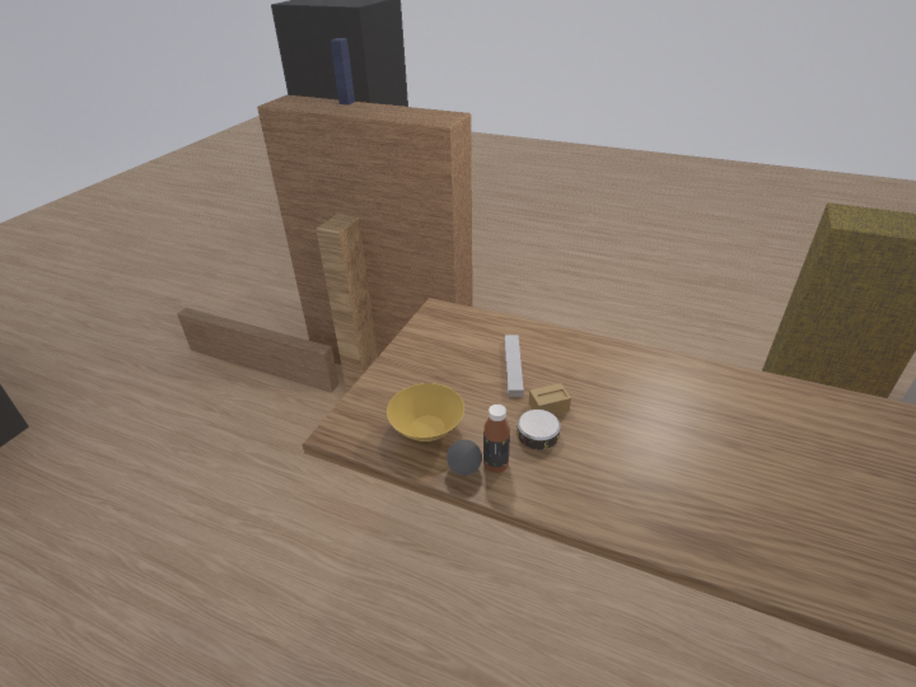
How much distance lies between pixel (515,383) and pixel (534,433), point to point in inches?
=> 6.6in.
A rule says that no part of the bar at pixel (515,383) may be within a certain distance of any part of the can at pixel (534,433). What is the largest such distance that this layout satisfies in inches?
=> 3.0in.
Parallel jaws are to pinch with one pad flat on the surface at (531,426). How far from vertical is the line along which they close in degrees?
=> 1°.
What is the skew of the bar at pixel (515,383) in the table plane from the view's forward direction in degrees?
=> 3°.
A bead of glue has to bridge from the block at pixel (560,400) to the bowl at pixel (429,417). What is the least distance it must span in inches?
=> 6.0in.
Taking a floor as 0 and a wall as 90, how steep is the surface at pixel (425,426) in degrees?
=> 0°.
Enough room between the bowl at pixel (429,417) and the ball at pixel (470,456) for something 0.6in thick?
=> Yes.
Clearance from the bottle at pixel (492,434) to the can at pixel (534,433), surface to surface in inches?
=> 1.8in.
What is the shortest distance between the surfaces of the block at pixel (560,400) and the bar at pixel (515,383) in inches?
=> 0.9in.
